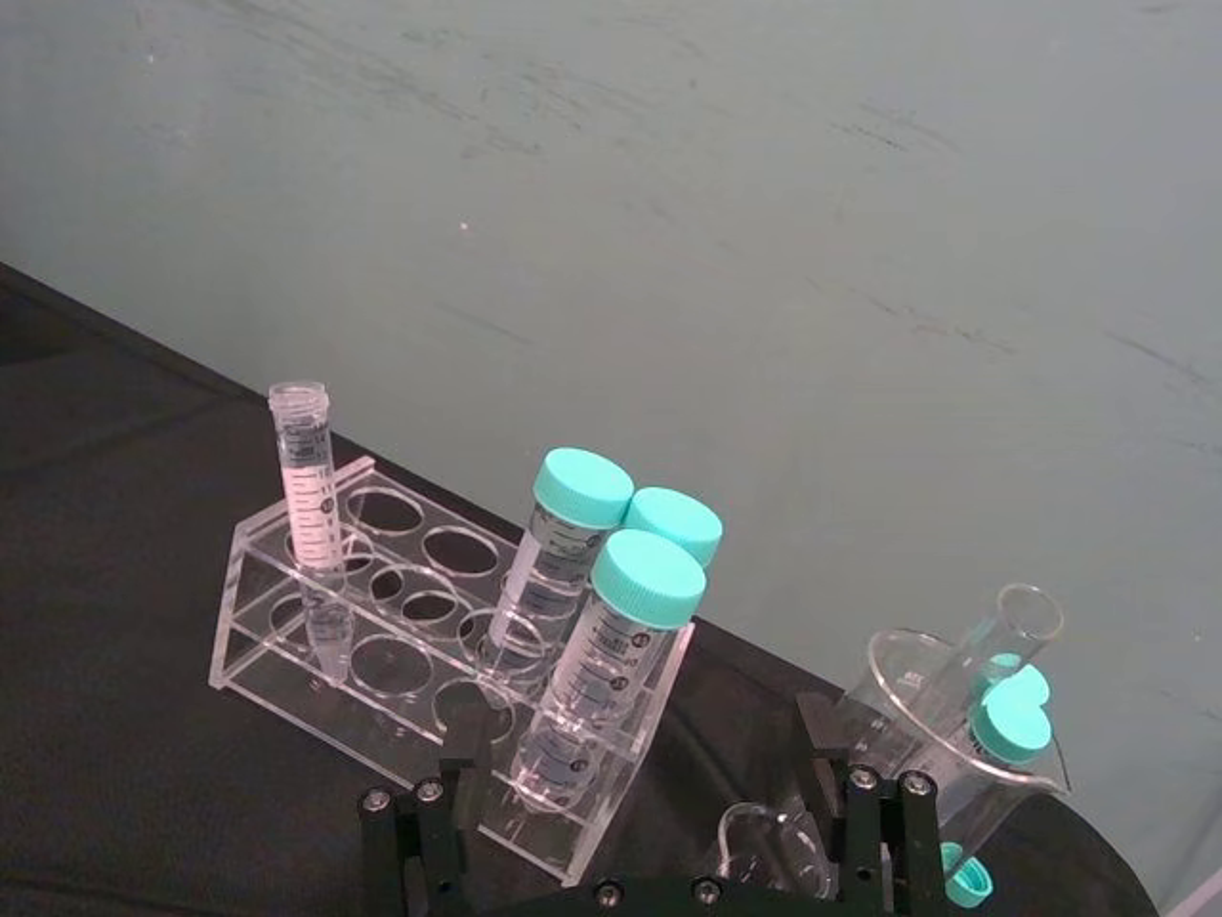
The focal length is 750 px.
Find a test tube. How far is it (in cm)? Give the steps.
Location: (298, 405)
Endpoints: (292, 535), (341, 529)
Apparent span = √((341 − 292)² + (535 − 529)²) = 49 px
Real span ≈ 1.6 cm
Depth = focal length × real span / apparent span = 750 × 1.6 / 49 = 24.5 cm
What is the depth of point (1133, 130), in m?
0.562
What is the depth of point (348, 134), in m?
0.761
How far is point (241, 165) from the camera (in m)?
0.803
